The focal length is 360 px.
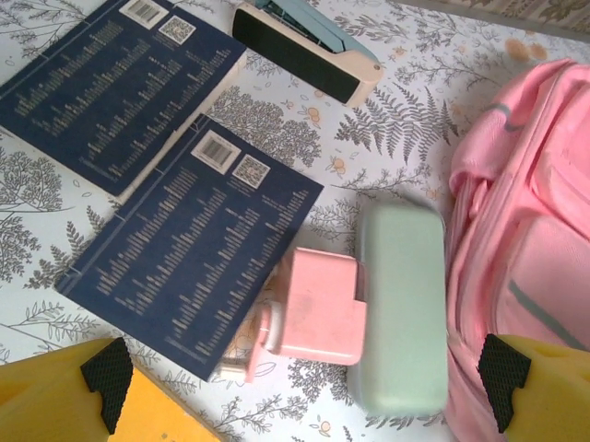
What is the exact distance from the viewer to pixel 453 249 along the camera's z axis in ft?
1.069

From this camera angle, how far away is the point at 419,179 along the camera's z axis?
380 mm

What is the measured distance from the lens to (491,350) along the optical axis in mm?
89

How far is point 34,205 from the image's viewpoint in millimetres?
270

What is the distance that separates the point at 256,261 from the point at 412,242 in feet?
0.426

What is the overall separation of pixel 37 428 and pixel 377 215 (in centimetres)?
26.9

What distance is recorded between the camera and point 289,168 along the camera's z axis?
0.335 meters

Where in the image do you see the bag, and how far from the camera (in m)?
(525, 184), 0.335 m

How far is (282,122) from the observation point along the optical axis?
0.352 metres

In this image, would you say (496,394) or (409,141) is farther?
(409,141)

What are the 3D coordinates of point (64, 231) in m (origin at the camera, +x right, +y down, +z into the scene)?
(-0.178, 0.008, 0.271)

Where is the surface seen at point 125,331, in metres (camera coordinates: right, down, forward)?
(-0.126, 0.080, 0.261)

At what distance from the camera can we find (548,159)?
35.1 centimetres

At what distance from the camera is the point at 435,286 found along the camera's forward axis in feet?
0.941

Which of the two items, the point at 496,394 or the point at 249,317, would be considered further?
the point at 249,317

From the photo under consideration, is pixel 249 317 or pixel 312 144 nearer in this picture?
pixel 249 317

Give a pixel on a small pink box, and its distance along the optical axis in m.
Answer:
(318, 308), 0.254 m

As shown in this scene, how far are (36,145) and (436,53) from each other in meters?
0.437

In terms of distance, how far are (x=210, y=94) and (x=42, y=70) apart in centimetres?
13.5
